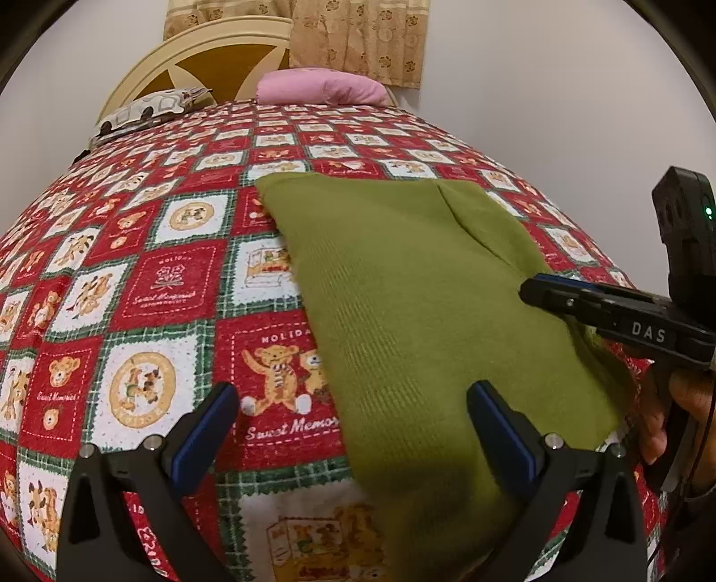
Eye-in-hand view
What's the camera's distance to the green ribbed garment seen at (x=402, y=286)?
Estimated at 13.6 centimetres.
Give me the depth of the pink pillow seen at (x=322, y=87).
I'd estimate 81.1 centimetres.
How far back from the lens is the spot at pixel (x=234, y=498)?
9.1 centimetres.
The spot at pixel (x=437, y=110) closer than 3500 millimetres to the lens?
yes
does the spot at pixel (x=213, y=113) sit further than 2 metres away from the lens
no
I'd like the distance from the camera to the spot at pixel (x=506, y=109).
The spot at pixel (x=506, y=109) sits about 99.9 centimetres away.
